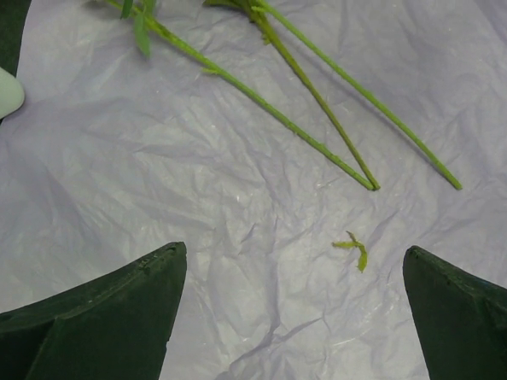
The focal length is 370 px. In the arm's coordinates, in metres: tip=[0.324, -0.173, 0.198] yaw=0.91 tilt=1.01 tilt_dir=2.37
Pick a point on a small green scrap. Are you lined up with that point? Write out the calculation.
Small green scrap: pixel (346, 245)
Going straight down, the gripper lands at: (260, 254)
Error right in the picture ≈ 0.078 m
Error up in the picture ≈ 0.007 m
Picture right, in the arm's axes = (cos(yaw), sin(yaw)) = (cos(0.91), sin(0.91)) = (0.614, 0.790)
Picture up, in the arm's axes = (-sin(yaw), cos(yaw)) = (-0.790, 0.614)
Move = error right × picture right + error up × picture up = 0.078 × (0.614, 0.790) + 0.007 × (-0.790, 0.614) = (0.042, 0.066) m
New position = tip + move = (0.324, -0.173) + (0.042, 0.066) = (0.366, -0.107) m
Length of the move = √(0.042² + 0.066²) = 0.078 m
Lined up (within 0.02 m)? 0.078 ≥ 0.02, so no
